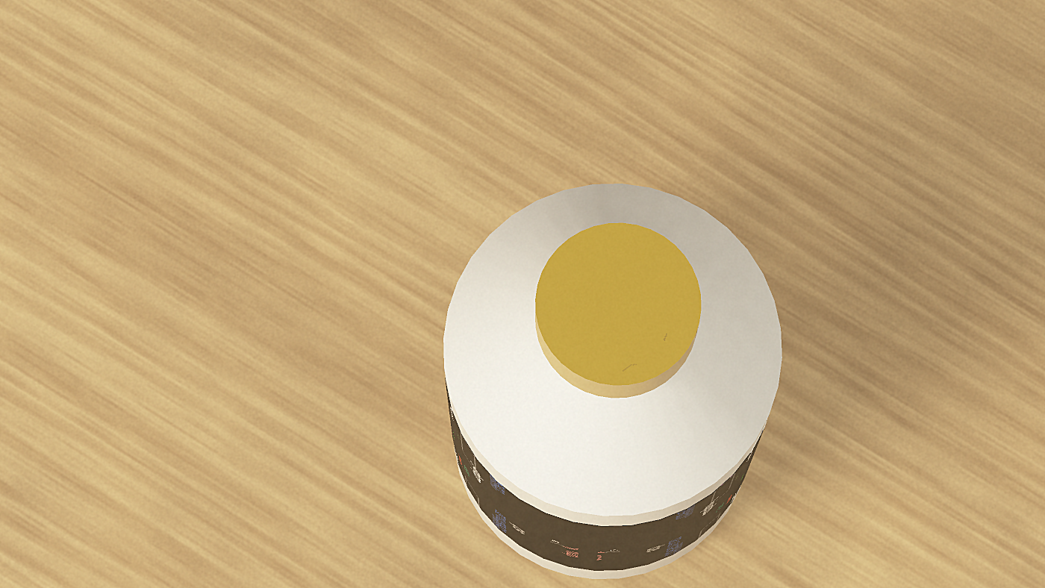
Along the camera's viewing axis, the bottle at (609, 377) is 63.2cm out.
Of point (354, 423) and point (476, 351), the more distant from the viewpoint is point (354, 423).
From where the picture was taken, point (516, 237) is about 67.3cm away.
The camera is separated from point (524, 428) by 66.2cm.
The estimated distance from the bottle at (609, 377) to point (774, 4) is 18.2cm.
